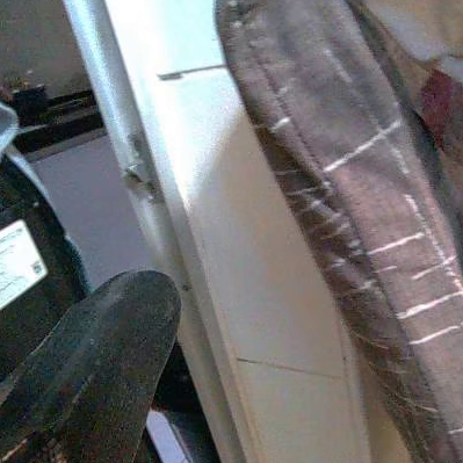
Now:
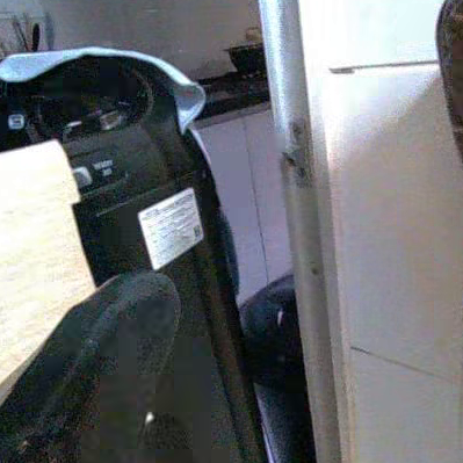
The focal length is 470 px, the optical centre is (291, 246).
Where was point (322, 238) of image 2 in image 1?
[185, 253]
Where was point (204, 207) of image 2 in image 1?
[43, 239]
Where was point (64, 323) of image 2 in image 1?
on the gripper
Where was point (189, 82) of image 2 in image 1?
out of view
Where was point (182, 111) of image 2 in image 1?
out of view
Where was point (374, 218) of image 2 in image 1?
[233, 226]
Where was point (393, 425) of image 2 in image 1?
[293, 431]
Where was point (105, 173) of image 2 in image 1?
out of view
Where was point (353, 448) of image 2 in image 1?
[260, 462]
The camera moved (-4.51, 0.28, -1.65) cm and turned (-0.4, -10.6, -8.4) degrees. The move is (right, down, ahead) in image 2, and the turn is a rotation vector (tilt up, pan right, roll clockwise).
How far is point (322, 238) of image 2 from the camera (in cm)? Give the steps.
Same point in image 1: (185, 253)
Lens distortion: small
Without the rotation = (185, 253) rotated by (0.4, 10.6, 8.4) degrees = (274, 241)
Disparity in x = 274 − 322 = -48 px
Pixels from centre = 274 − 291 = -17 px
Depth = (focal length × move right − pixels from centre × move ahead) ÷ disparity = (470 × (-4.51) − (-17) × (-1.65)) ÷ (-48) = (-2119.7 − 28.05) ÷ (-48) = -2147.75 ÷ (-48) = 44.7 cm
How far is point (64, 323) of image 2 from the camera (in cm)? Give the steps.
Same point in image 1: it moves with the camera, so can't triangulate
Estimated depth ≈ 7.1 cm
